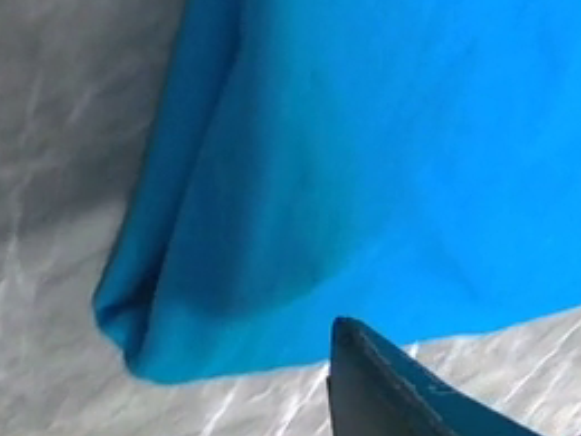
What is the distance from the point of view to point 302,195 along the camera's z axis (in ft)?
0.537

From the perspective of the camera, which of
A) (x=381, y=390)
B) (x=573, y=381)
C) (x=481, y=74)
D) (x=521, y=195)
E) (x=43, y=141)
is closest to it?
(x=381, y=390)

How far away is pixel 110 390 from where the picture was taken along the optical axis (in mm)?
192

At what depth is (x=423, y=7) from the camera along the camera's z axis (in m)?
0.161

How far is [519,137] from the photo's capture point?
0.199m

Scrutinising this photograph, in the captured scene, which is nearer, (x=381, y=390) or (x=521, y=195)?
(x=381, y=390)

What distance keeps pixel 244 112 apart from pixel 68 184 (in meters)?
0.034

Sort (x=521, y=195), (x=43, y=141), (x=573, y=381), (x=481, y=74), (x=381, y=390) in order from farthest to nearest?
1. (x=573, y=381)
2. (x=521, y=195)
3. (x=481, y=74)
4. (x=43, y=141)
5. (x=381, y=390)

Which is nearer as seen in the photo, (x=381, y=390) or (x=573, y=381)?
(x=381, y=390)

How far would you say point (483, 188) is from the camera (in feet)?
0.659

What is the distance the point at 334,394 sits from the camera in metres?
0.148

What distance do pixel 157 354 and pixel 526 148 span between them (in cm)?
9.6

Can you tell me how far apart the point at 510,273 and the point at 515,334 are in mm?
72

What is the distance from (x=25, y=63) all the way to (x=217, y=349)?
6.7cm

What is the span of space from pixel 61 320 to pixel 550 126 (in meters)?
0.116

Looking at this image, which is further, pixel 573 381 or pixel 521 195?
pixel 573 381

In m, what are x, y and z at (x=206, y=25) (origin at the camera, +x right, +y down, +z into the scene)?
(-0.014, -0.032, 0.148)

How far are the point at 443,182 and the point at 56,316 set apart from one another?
85 mm

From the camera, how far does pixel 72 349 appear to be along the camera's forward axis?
178mm

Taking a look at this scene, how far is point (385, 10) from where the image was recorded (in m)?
0.156

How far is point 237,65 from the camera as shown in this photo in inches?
5.83

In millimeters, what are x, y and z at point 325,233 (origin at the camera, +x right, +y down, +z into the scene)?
(6, 3, 171)

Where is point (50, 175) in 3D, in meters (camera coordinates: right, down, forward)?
(-0.042, -0.007, 0.150)
